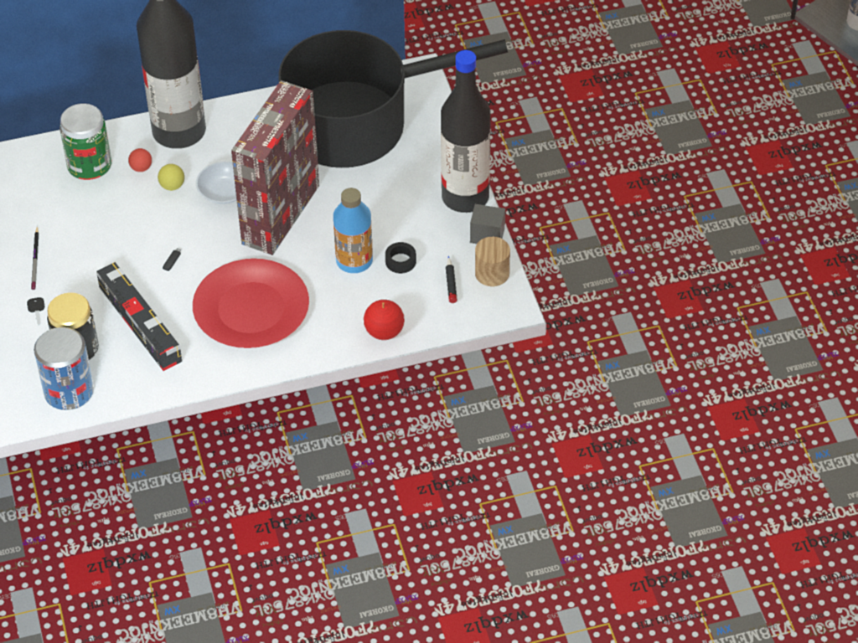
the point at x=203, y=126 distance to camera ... 3.74 metres.
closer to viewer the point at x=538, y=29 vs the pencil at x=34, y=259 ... The pencil at x=34, y=259.
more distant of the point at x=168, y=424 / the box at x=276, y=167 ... The point at x=168, y=424.
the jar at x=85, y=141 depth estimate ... 3.63 metres.
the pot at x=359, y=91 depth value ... 3.81 metres.
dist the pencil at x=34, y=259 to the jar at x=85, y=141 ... 0.20 metres.
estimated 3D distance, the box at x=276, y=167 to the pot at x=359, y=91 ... 0.38 metres.
